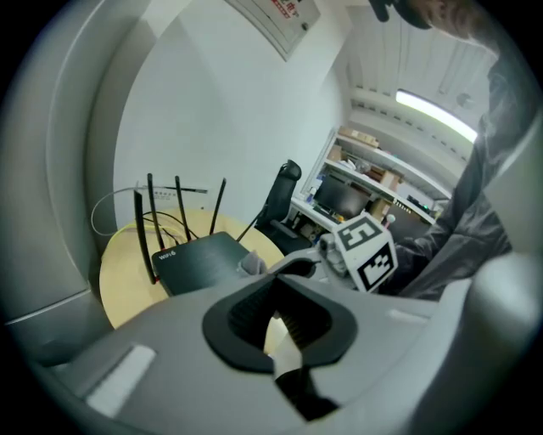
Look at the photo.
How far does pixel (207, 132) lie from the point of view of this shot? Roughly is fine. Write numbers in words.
Forty-three centimetres
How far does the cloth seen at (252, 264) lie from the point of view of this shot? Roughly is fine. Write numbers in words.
Fifteen centimetres
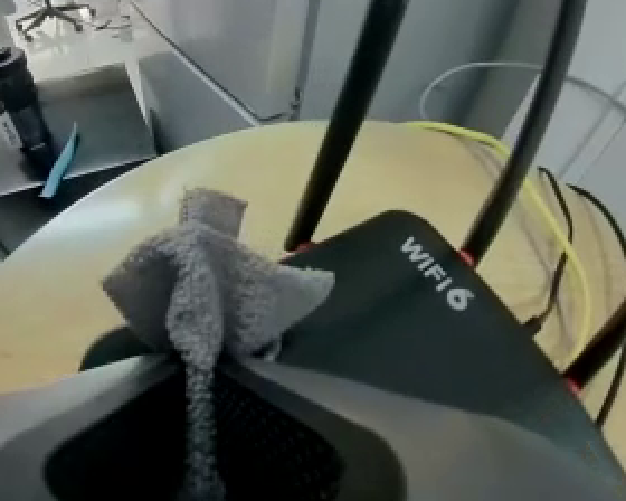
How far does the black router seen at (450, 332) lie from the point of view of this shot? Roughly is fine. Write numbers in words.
Fifteen centimetres
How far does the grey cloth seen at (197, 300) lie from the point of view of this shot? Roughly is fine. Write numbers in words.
Ten centimetres
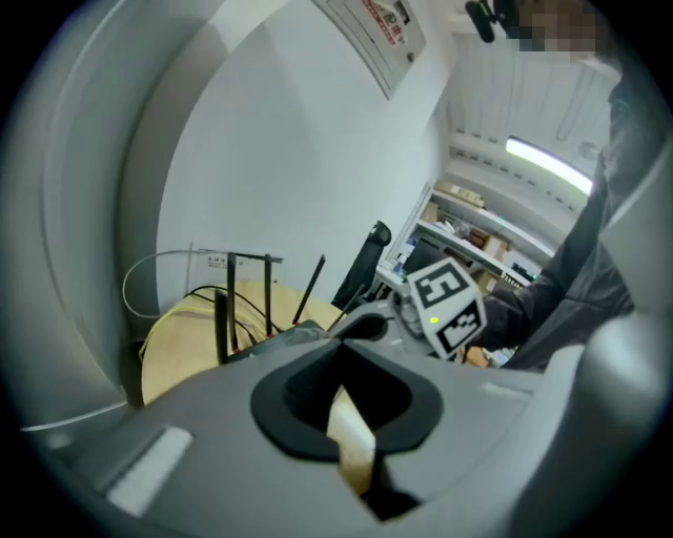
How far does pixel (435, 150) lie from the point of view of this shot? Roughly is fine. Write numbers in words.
One hundred thirty-seven centimetres
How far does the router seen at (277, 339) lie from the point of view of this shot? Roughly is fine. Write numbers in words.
Twenty-nine centimetres
